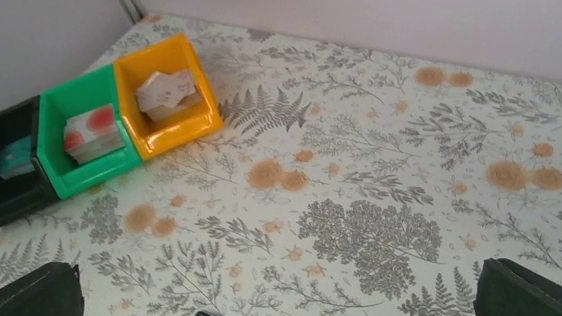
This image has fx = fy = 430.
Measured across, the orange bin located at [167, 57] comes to 13 cm.
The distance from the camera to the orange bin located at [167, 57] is 68 cm.
